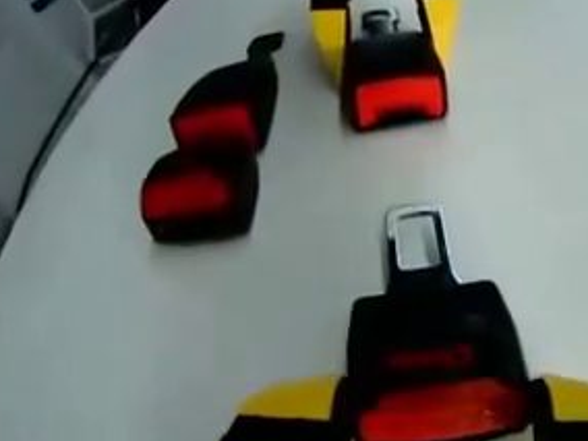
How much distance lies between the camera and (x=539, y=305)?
133 millimetres

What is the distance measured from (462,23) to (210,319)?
267 millimetres

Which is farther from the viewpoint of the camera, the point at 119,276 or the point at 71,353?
the point at 119,276

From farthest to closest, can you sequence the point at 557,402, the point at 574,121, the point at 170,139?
the point at 170,139, the point at 574,121, the point at 557,402

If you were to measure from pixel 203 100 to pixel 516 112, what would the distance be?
16.8 centimetres

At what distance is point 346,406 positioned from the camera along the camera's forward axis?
0.101 m

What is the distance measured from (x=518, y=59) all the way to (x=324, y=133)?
13.5cm

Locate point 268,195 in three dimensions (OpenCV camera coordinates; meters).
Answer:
(-0.013, -0.012, 0.211)

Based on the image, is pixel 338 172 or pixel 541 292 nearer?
pixel 541 292

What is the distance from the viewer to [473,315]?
4.50 inches

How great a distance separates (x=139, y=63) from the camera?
1.303 ft

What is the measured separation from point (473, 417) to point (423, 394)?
1.4 cm

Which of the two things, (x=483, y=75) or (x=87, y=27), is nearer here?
(x=483, y=75)

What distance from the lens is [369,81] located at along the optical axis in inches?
7.88

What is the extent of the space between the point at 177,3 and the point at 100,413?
1.704 ft

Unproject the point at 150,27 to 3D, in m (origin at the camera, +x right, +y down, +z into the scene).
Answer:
(-0.188, -0.221, 0.476)

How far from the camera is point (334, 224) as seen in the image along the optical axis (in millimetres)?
187

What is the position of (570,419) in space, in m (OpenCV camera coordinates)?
(0.054, 0.044, 0.071)

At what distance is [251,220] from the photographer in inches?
7.76

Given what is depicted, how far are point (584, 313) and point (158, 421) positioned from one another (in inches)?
6.33

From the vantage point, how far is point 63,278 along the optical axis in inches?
8.59

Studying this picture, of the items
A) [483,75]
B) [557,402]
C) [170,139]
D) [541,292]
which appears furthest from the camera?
[170,139]

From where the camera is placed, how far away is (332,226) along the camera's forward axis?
0.186 m
